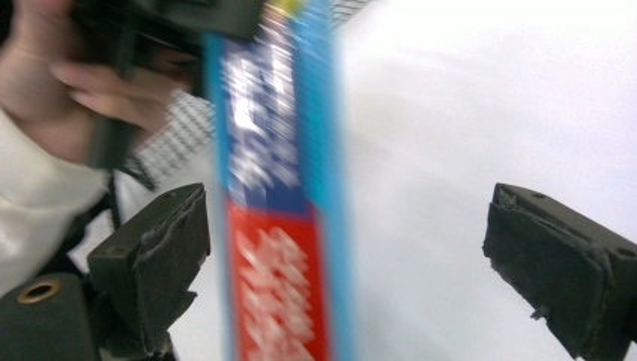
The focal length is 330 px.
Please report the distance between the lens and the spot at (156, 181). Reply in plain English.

The depth of the spot at (156, 181) is 359 mm.

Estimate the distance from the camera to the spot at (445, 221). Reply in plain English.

The distance between the lens and the spot at (445, 221) is 229 mm.

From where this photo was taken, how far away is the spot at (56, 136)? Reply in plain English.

Relative to the camera, the spot at (56, 136) sits at a depth of 200 mm.

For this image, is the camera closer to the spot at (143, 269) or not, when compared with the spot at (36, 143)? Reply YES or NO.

YES

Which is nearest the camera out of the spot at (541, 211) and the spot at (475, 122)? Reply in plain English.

In the comparison between the spot at (541, 211) and the spot at (475, 122), the closer to the camera is the spot at (541, 211).

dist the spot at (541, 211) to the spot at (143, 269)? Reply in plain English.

The spot at (541, 211) and the spot at (143, 269) sit about 88 mm from each other.

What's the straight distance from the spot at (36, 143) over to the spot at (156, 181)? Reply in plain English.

Straight-line distance, the spot at (36, 143) to the spot at (156, 181): 161 mm.

